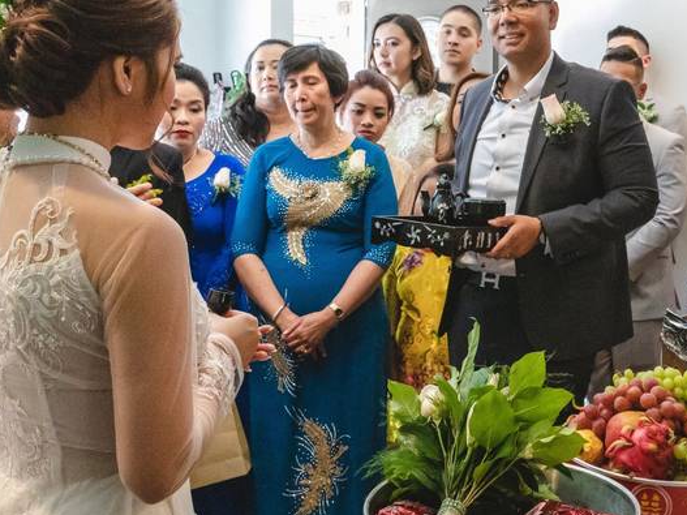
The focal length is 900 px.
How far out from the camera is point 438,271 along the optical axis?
3.07 metres

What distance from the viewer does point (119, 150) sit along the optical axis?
2999 mm

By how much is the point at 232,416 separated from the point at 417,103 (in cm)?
169

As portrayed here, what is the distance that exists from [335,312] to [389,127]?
127cm

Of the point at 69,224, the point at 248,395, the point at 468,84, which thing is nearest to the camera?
the point at 69,224

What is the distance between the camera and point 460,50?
13.5 feet

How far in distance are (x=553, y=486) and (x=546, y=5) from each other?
1565mm

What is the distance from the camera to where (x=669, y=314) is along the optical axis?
239 cm

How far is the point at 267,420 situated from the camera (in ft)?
9.72

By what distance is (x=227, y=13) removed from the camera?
222 inches

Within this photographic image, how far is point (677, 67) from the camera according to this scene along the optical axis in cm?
528

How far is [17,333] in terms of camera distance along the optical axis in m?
1.06

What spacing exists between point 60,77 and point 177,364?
1.18ft

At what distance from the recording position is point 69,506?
111 cm

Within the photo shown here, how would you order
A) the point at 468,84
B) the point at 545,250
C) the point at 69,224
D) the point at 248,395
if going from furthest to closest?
1. the point at 468,84
2. the point at 248,395
3. the point at 545,250
4. the point at 69,224

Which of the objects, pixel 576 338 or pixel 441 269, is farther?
pixel 441 269

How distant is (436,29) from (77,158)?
5.27 m

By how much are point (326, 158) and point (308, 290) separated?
432 millimetres

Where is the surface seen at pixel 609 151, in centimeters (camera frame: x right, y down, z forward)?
(71, -28, 236)

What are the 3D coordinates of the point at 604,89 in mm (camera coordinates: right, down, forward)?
(704, -454, 2385)

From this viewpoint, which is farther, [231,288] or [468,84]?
[468,84]

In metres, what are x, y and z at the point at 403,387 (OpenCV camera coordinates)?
(0.08, 0.18, 1.26)

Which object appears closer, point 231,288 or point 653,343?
point 231,288
